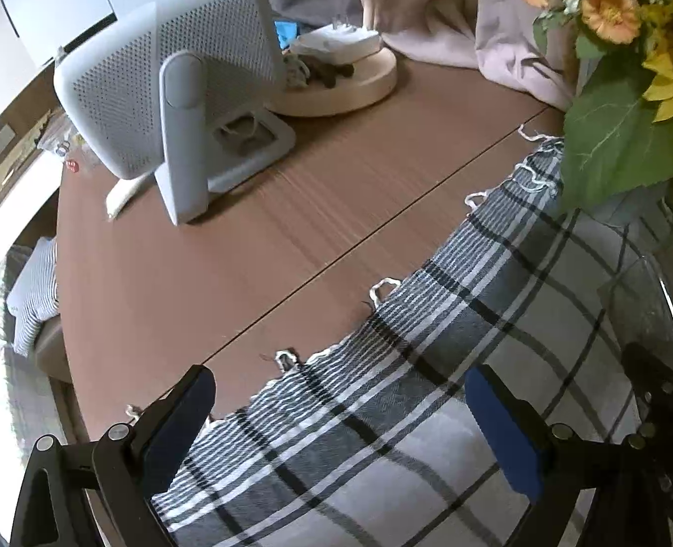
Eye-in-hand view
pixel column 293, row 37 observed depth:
43.9 centimeters
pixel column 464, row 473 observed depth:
13.9 centimeters
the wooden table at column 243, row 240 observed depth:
23.9 centimeters
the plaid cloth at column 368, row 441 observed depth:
15.7 centimeters
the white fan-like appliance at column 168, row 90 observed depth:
14.4 centimeters
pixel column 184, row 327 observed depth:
21.0 centimeters
